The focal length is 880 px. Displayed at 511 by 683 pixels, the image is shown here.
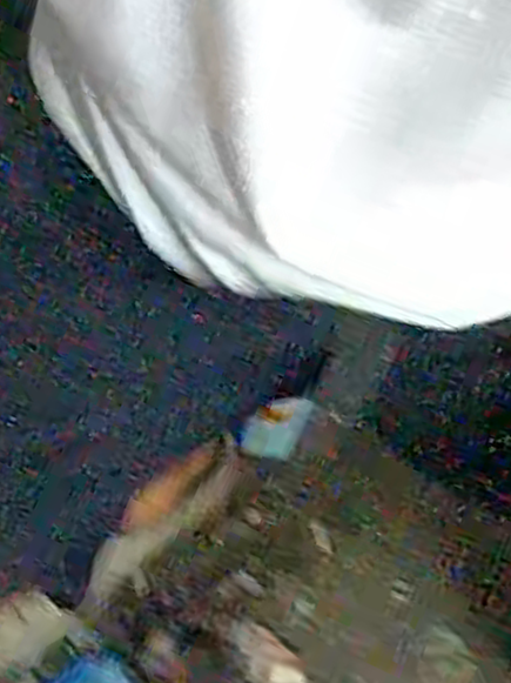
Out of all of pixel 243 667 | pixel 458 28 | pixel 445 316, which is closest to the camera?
pixel 458 28

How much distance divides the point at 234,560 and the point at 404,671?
0.548ft

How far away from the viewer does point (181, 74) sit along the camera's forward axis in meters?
0.323

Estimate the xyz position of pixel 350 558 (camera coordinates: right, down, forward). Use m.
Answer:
(0.081, 0.191, 0.780)

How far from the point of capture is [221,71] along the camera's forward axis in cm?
31.3

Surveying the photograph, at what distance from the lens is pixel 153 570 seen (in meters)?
0.770

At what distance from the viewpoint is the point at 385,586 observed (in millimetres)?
765

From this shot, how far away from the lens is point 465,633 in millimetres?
731

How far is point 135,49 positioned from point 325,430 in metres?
0.539

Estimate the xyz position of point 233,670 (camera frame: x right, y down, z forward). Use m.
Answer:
(-0.020, 0.278, 0.741)

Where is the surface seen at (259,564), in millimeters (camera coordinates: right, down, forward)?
(2, 199, 783)

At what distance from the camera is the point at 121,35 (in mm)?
317

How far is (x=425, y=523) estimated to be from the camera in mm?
776

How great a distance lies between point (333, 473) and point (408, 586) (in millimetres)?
116

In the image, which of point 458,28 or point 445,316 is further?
point 445,316

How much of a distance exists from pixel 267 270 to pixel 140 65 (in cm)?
11.6

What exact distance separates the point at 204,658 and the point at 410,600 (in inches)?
7.10

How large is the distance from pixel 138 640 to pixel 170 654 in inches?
1.20

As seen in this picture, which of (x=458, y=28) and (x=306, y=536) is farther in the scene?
(x=306, y=536)

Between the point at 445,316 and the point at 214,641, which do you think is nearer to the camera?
the point at 445,316

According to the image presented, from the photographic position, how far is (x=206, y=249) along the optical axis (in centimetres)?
42.0

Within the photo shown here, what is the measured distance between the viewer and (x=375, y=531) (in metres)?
0.787

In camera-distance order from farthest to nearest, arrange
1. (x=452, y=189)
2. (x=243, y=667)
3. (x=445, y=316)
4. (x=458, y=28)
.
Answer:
1. (x=243, y=667)
2. (x=445, y=316)
3. (x=452, y=189)
4. (x=458, y=28)
